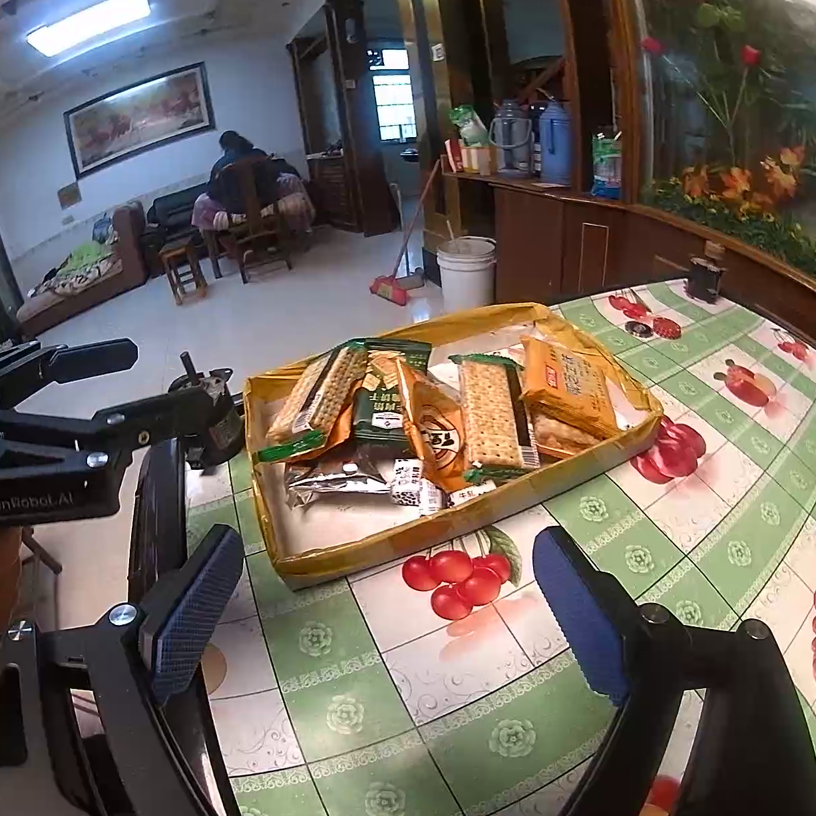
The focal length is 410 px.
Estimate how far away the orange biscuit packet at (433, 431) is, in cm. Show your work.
Real size ≈ 6.9 cm
Edge pixels: (427, 377), (441, 489)
Apparent size = √((441 − 427)² + (489 − 377)²) = 113 px
Distance from the camera = focal length × real size ÷ apparent size = 410 × 6.9 ÷ 113 = 25.0 cm
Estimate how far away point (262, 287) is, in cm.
286.0
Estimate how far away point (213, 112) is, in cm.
350.8
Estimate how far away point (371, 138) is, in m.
3.12
